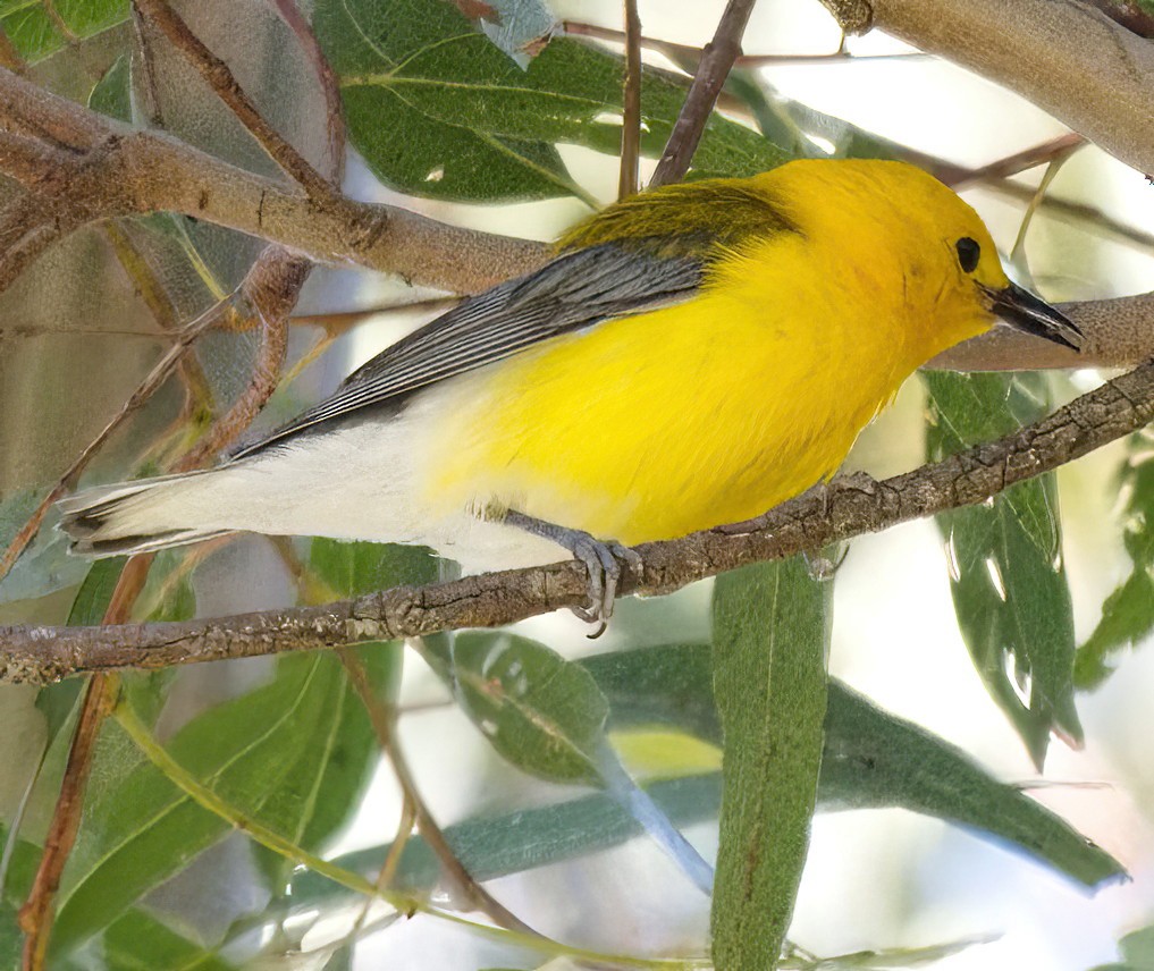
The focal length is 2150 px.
closest to lens, the green leaf at (855, 756) or the prothonotary warbler at (621, 382)	the prothonotary warbler
the prothonotary warbler at (621, 382) ↔ the spot at pixel (562, 693) distance	0.074 m
the spot at pixel (754, 388) observed depth	0.250 m
the spot at pixel (547, 815) depth estimate	0.320 m
